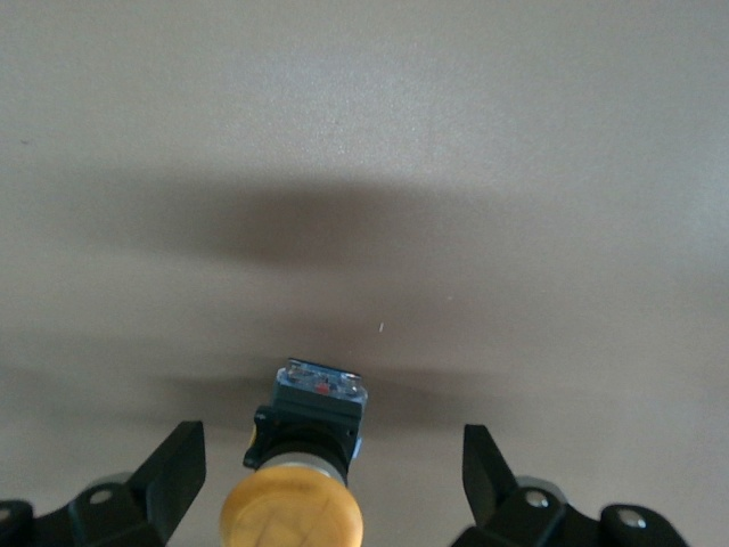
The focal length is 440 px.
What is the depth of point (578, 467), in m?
0.205
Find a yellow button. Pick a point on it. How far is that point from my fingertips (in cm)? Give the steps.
Where the fingertips would meet: pixel (338, 435), depth: about 16.4 cm
Yellow button: pixel (291, 513), depth: about 11.2 cm
Forward = object depth - fingertip depth = 11.2 - 16.4 = -5.2 cm
Right of the fingertips: about -0.9 cm
Down from the fingertips: about 0.1 cm
Distance = sqrt(forward^2 + right^2 + down^2) = sqrt((-5.2)^2 + (-0.9)^2 + 0.1^2) = 5.3 cm
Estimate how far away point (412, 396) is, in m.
0.193
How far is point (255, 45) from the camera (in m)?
0.160
